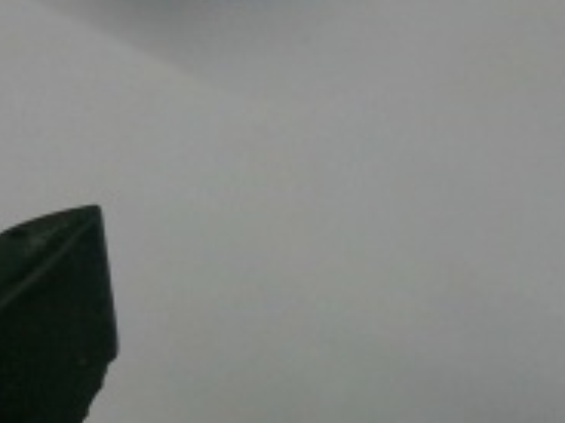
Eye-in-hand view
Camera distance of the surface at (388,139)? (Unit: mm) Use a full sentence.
From where the picture was taken, the surface at (388,139) is about 243mm away.

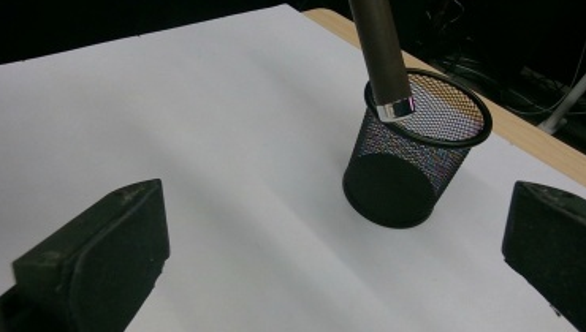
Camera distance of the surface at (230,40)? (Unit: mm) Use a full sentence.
From where the picture was taken, the surface at (230,40) is about 463mm away.

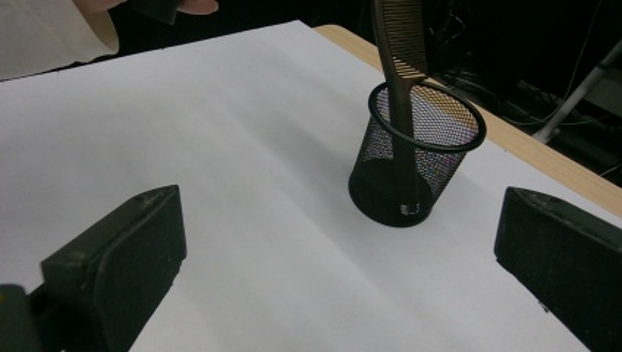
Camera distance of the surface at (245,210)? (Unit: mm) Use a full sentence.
From where the picture was taken, the surface at (245,210) is about 278mm away.

